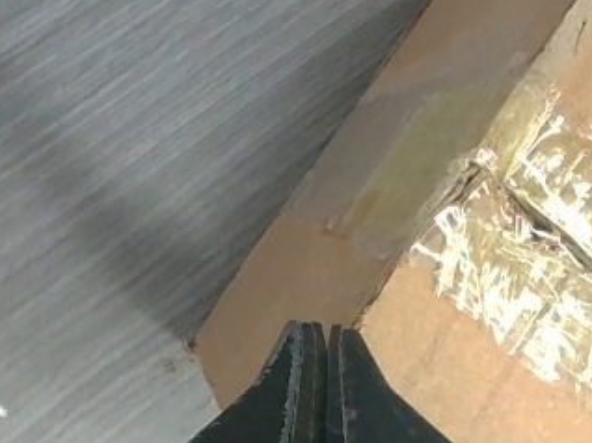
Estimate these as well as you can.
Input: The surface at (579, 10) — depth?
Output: 0.157 m
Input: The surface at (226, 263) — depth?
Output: 0.248 m
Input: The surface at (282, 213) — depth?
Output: 0.247 m
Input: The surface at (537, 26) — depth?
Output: 0.165 m
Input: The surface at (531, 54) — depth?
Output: 0.159 m
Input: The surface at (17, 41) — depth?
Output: 0.225 m
